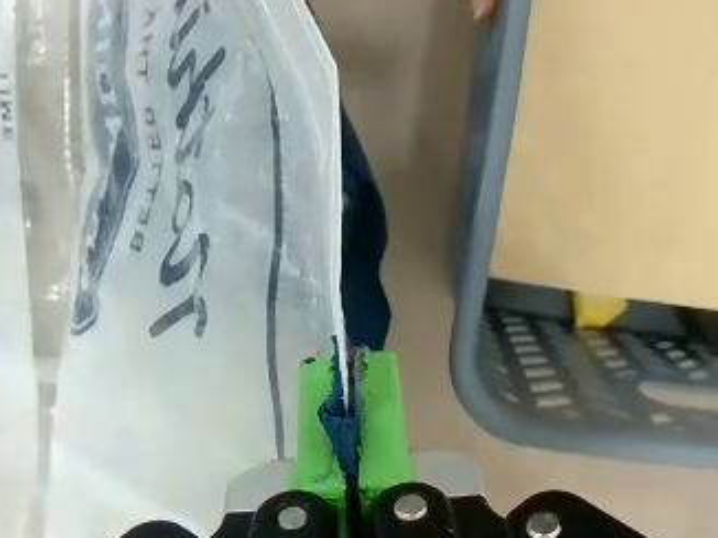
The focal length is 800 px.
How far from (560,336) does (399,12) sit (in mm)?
151

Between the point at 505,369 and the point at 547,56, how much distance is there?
11.3cm

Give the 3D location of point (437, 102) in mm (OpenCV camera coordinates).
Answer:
(34, -71, 336)

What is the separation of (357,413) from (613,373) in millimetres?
166

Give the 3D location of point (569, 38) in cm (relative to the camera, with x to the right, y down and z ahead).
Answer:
(7.9, -8.3, 27.8)

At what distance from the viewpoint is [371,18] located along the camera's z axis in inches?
13.00

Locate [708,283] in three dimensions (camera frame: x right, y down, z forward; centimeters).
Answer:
(13.8, 0.7, 29.5)

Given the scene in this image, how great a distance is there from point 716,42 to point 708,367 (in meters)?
0.13

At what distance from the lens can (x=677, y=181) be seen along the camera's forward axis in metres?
0.29

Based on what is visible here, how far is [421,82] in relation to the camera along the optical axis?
1.098ft

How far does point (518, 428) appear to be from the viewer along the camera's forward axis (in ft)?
0.71

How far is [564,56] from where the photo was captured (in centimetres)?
27.9

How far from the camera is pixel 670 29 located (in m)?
0.28

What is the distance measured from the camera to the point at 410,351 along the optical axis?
34.5cm

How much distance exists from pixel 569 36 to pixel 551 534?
0.22 m

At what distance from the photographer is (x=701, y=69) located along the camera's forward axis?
28.4 cm

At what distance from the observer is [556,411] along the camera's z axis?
23.0cm

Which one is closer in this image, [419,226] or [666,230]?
[666,230]

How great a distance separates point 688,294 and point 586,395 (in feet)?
0.25
